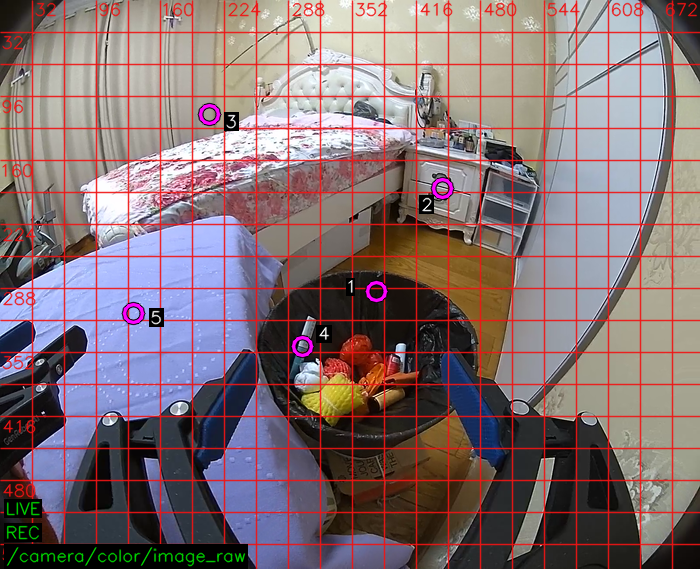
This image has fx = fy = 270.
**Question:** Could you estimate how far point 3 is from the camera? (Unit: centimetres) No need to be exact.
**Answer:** Around 238 cm

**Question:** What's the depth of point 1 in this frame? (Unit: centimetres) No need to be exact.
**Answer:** Around 43 cm

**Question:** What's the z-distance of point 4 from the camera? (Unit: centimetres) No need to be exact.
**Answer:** Around 38 cm

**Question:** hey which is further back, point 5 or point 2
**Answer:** Point 2

